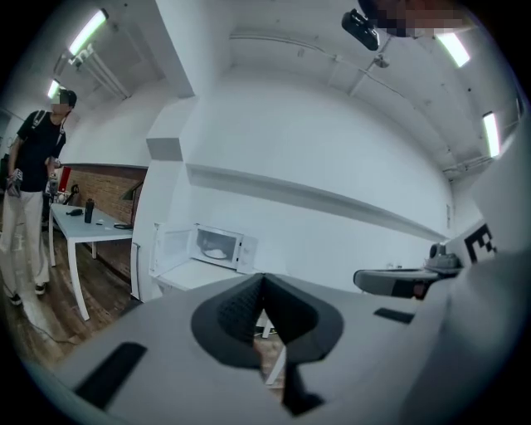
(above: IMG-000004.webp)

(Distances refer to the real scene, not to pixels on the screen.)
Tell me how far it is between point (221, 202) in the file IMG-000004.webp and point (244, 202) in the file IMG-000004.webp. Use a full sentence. Point (221, 202) in the file IMG-000004.webp and point (244, 202) in the file IMG-000004.webp sit about 21.3 cm from each other.
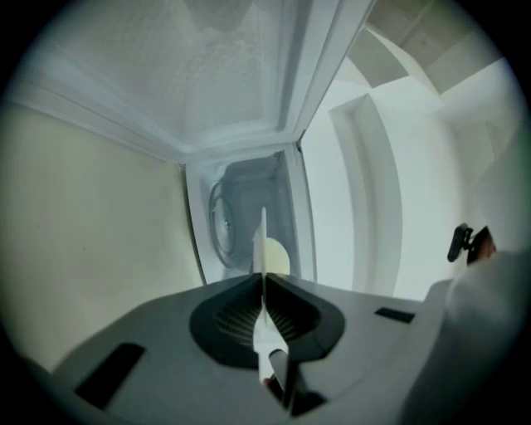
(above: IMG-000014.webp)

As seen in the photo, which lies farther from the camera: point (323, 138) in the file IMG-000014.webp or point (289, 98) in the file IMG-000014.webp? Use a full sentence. Of point (323, 138) in the file IMG-000014.webp and point (289, 98) in the file IMG-000014.webp, the one sitting further away is point (323, 138) in the file IMG-000014.webp.
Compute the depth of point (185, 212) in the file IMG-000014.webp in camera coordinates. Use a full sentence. Along the camera's viewing axis, point (185, 212) in the file IMG-000014.webp is 24.2 cm out.
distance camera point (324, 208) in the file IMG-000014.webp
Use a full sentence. The camera sees point (324, 208) in the file IMG-000014.webp at a depth of 50.9 cm.
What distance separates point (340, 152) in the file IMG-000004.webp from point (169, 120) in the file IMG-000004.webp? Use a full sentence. From point (340, 152) in the file IMG-000004.webp to point (169, 120) in the file IMG-000004.webp it is 160.7 cm.
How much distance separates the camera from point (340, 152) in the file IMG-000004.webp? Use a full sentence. From the lens, point (340, 152) in the file IMG-000004.webp is about 104.1 cm away.
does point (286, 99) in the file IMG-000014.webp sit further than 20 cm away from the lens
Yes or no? No.
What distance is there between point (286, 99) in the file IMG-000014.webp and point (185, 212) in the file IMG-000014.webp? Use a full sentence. The Euclidean distance from point (286, 99) in the file IMG-000014.webp to point (185, 212) in the file IMG-000014.webp measures 26.6 cm.
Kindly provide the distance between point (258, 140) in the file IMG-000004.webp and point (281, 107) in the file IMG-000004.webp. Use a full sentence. The straight-line distance between point (258, 140) in the file IMG-000004.webp and point (281, 107) in the file IMG-000004.webp is 49.9 cm.
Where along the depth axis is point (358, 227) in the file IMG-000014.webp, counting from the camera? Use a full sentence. The z-distance from the camera to point (358, 227) in the file IMG-000014.webp is 51.3 cm.
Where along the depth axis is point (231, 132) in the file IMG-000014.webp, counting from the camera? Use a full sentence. Point (231, 132) in the file IMG-000014.webp appears at a camera distance of 16.6 cm.
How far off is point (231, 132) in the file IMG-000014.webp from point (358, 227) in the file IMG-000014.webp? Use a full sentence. Point (358, 227) in the file IMG-000014.webp and point (231, 132) in the file IMG-000014.webp sit about 63.8 cm from each other.
